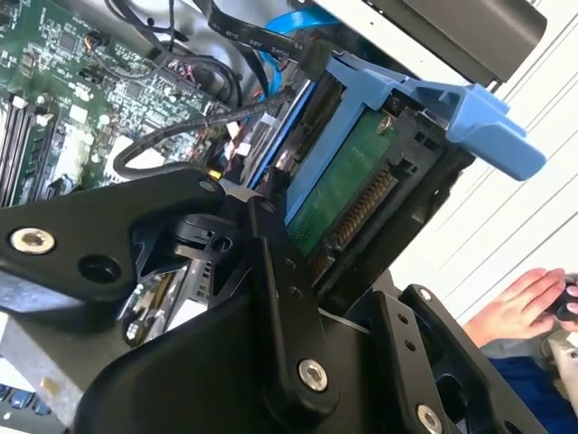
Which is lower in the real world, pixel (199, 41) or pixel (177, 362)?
Pixel (199, 41).
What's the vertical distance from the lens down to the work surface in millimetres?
330 mm.
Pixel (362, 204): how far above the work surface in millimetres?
240 mm.
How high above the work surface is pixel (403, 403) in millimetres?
287 mm.
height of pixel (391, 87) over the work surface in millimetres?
217 mm.
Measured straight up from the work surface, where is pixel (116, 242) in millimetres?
269 mm.
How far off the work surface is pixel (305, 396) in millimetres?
293 mm.
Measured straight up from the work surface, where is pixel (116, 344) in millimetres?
285 mm.
